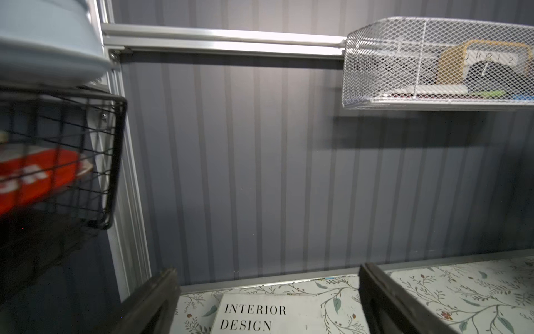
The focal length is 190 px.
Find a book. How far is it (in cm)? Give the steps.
Pixel: (266, 313)
Endpoints: (216, 313), (321, 313)
Apparent size = 321 - 216 = 105 px
Physical size ≈ 16.3 cm
Depth = focal length * physical size / apparent size = 190 * 16.3 / 105 = 29.5 cm
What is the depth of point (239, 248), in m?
0.422
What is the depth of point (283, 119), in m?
0.382
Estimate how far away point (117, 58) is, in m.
0.322
